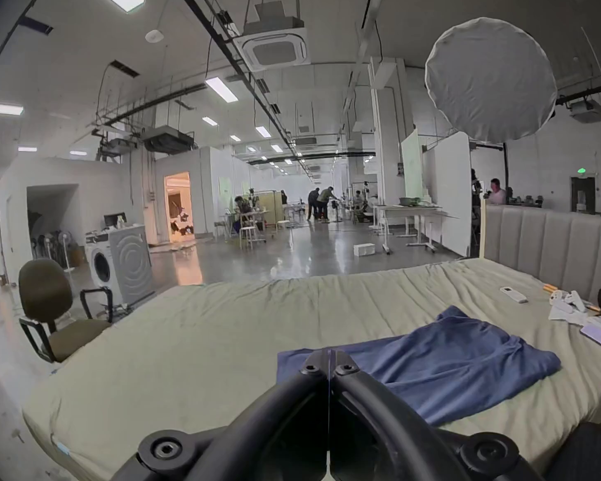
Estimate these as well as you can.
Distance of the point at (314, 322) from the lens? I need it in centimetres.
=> approx. 76.5 centimetres
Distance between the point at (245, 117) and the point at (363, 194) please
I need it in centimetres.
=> approx. 487.9 centimetres
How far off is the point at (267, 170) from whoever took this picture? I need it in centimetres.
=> approx. 788.6 centimetres
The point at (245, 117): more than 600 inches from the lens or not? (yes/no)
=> no
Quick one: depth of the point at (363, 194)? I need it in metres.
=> approx. 7.704 metres
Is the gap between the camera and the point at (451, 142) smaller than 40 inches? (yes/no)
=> no
